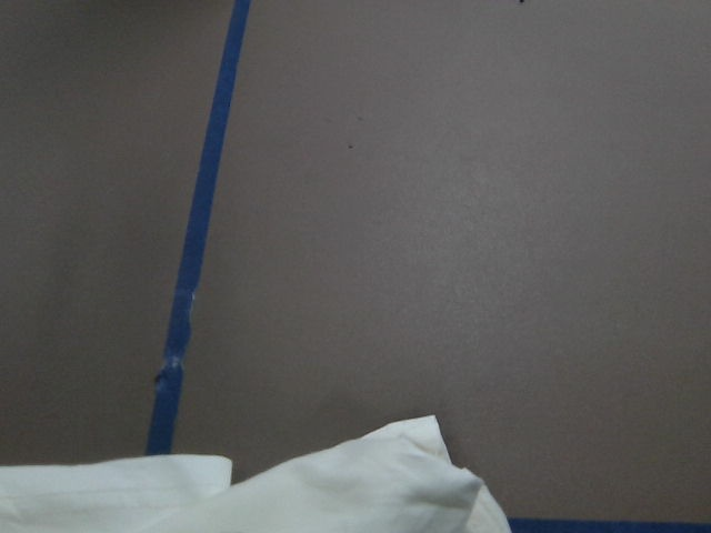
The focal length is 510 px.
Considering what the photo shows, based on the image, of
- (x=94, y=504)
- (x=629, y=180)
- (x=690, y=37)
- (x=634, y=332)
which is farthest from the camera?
(x=690, y=37)

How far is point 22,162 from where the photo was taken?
26.2 centimetres

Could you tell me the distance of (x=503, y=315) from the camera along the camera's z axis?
244 millimetres

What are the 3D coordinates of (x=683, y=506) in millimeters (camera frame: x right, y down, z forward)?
(135, 100, 211)

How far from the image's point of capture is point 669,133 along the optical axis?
30.8cm

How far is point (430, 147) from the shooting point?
11.37 inches

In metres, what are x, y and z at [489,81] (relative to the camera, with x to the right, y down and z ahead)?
(0.081, -0.113, 0.316)

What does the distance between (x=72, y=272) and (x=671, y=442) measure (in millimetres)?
278

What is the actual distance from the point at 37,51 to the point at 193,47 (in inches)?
3.51

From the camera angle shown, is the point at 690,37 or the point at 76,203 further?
the point at 690,37

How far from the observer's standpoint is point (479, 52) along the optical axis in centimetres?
32.7

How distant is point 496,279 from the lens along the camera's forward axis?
0.253 meters

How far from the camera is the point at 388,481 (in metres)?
0.191

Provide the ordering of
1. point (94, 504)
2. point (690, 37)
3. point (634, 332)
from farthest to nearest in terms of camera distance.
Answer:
point (690, 37), point (634, 332), point (94, 504)

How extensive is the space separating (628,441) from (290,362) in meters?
0.150

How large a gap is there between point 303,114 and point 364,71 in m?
0.051

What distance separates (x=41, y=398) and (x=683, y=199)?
13.14 inches

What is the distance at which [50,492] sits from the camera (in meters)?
0.188

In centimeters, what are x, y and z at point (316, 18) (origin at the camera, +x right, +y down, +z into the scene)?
(-2.6, -15.8, 33.0)

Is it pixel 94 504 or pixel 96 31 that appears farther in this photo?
pixel 96 31

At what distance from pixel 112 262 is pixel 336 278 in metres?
0.105

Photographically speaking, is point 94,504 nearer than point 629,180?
Yes

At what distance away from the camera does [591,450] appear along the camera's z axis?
218 mm
